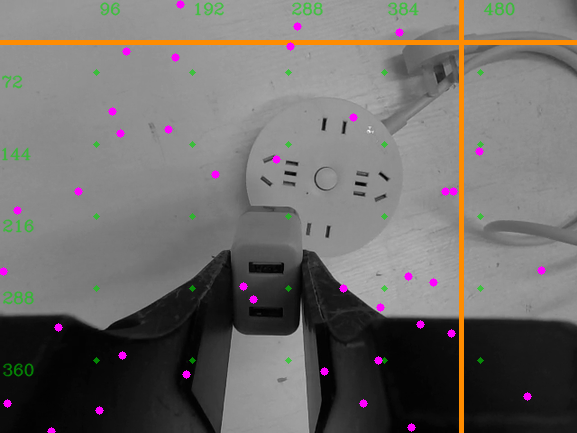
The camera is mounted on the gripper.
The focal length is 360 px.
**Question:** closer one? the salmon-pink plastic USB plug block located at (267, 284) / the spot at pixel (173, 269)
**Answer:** The salmon-pink plastic USB plug block located at (267, 284).

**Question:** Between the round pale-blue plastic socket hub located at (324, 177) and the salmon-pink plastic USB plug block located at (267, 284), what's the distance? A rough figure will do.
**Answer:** About 110 mm.

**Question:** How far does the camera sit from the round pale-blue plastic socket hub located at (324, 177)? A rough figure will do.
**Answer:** About 221 mm.

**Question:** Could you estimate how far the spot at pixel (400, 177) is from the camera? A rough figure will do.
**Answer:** About 227 mm.

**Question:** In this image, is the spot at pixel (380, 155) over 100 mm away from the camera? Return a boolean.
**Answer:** True

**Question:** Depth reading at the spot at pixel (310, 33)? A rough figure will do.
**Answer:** About 241 mm.

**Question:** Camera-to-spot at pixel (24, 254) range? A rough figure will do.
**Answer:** About 240 mm.

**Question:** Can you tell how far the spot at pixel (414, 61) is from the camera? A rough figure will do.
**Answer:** About 226 mm.

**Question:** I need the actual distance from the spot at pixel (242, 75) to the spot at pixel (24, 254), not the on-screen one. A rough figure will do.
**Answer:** About 193 mm.

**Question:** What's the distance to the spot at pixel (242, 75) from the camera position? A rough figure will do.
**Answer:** About 240 mm.

